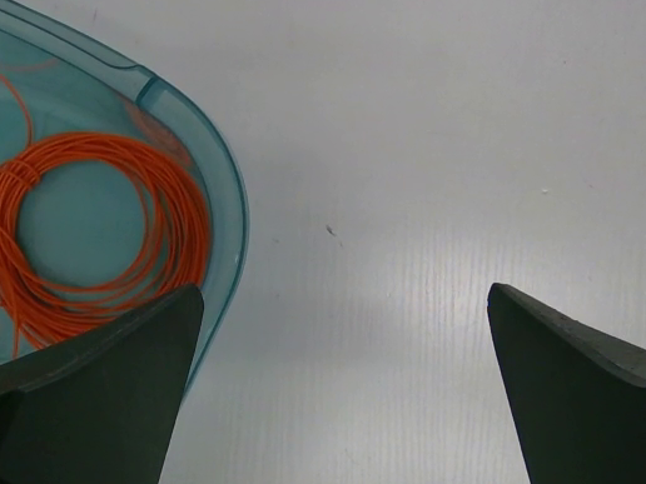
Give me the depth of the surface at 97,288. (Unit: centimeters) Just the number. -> 29.9
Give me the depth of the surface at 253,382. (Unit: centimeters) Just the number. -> 30.0
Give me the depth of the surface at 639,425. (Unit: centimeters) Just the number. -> 7.1
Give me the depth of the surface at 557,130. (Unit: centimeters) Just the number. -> 29.8
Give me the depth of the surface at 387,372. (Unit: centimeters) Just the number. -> 29.7
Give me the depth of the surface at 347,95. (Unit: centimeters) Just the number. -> 30.3
